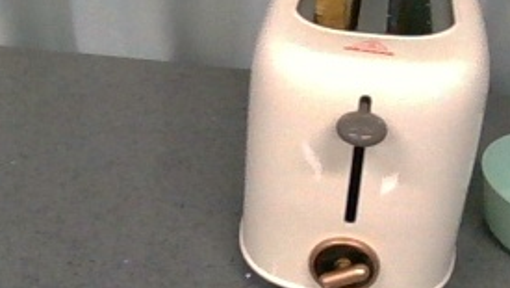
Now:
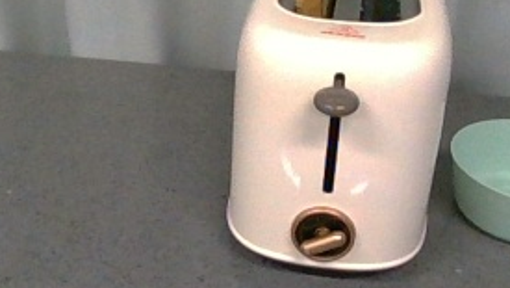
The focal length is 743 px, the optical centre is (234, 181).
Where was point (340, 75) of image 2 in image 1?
[365, 97]
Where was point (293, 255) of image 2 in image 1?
[311, 287]
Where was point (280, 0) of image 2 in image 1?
[299, 9]
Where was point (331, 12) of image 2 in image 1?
[354, 17]
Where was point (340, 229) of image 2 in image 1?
[363, 262]
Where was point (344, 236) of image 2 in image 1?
[366, 270]
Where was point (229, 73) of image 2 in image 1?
[243, 73]
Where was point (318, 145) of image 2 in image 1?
[340, 173]
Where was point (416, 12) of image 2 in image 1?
[448, 22]
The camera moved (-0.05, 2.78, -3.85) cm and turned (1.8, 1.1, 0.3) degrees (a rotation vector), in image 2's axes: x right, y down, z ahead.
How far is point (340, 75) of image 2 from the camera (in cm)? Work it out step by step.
Match in image 1: (365, 97)
Lens distortion: small
Without the rotation = (365, 97) rotated by (-1.8, -1.1, -0.3) degrees = (350, 120)
Shift in y = 120 - 75 = 45 px
Pixels from centre = 120 - 181 = -61 px
Depth = (focal length * move down - pixels from centre * move ahead) / shift = (743 * 2.78 - (-61) * (-3.85)) / 45 = (2065.54 - 234.85) / 45 = 1830.69 / 45 = 40.7 cm
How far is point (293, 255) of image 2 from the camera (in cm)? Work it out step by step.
Match in image 1: (311, 287)
Lens distortion: small
Without the rotation = (311, 287) rotated by (-1.8, -1.1, -0.3) degrees = (298, 310)
Shift in y = 310 - 255 = 55 px
Pixels from centre = 310 - 181 = 129 px
Depth = (focal length * move down - pixels from centre * move ahead) / shift = (743 * 2.78 - 129 * (-3.85)) / 55 = (2065.54 - (-496.65)) / 55 = 2562.19 / 55 = 46.6 cm
